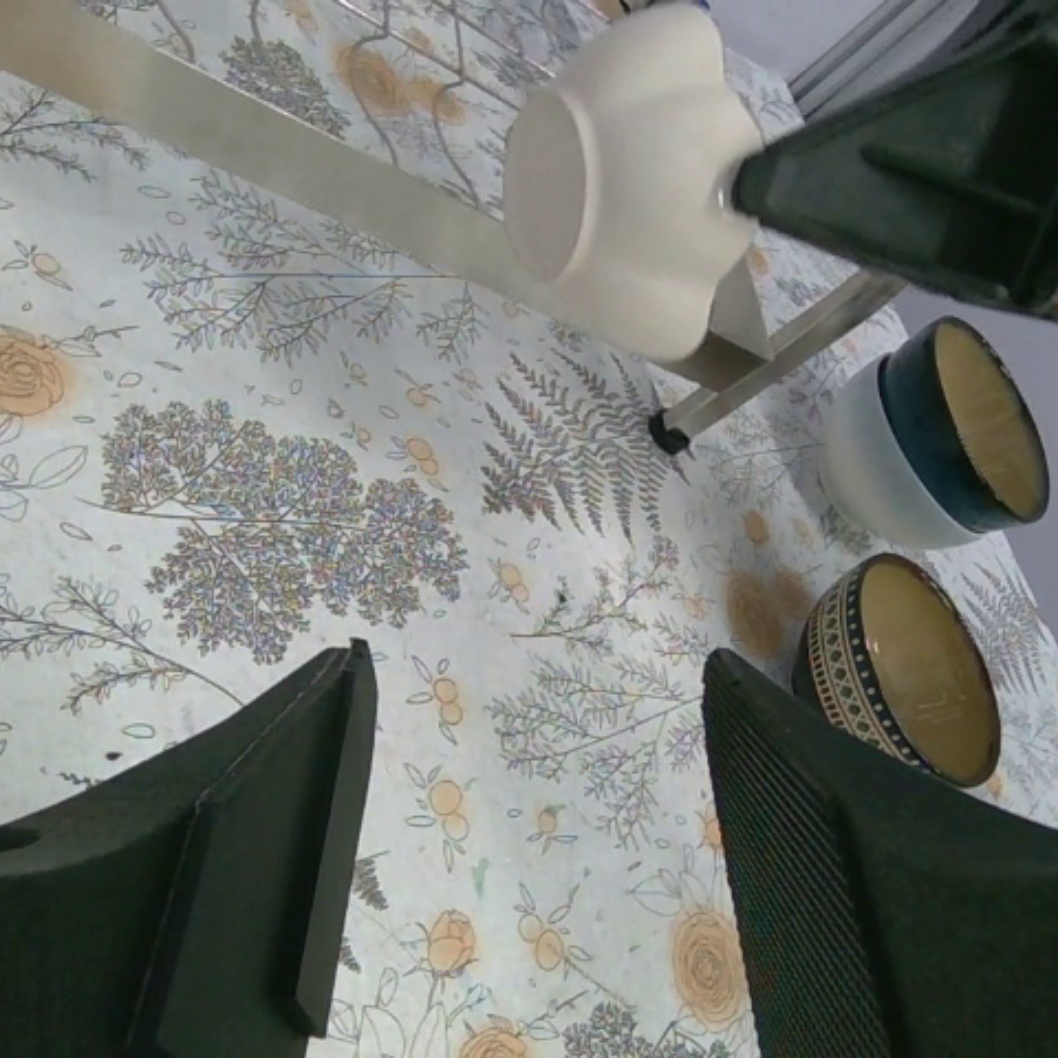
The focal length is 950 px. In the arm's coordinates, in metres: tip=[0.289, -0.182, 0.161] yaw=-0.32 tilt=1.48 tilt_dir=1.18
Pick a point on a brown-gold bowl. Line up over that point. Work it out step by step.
Brown-gold bowl: pixel (873, 666)
Spot straight below the gripper: (172, 854)
Error right in the picture: about 0.262 m
Error up in the picture: about 0.113 m
Picture right, in the arm's axes = (cos(yaw), sin(yaw)) = (cos(-0.32), sin(-0.32)) = (0.949, -0.315)
Picture up, in the arm's axes = (-sin(yaw), cos(yaw)) = (0.315, 0.949)
Move = error right * picture right + error up * picture up = 0.262 * (0.949, -0.315) + 0.113 * (0.315, 0.949) = (0.284, 0.025) m
Goal = tip + move = (0.289, -0.182) + (0.284, 0.025) = (0.573, -0.157) m
Distance to move = sqrt(0.284^2 + 0.025^2) = 0.285 m
Already lined up (within 0.02 m)? 0.285 >= 0.02, so no
